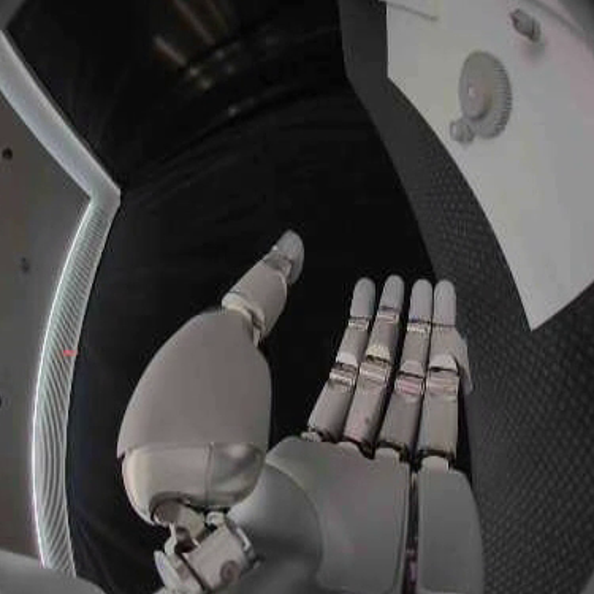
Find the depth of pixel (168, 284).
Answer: Approximately 866 millimeters.
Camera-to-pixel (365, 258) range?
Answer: About 683 millimeters.
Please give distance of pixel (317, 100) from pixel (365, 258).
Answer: 891 millimeters
